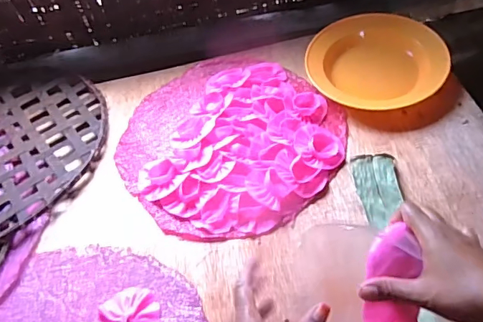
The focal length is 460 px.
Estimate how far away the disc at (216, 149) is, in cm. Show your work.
Edge pixels: (113, 156), (346, 156)
Real span ≈ 35.3 cm
Apparent span = 346 - 113 = 233 px
Distance = focal length × real span / apparent span = 460 × 35.3 / 233 = 69.7 cm
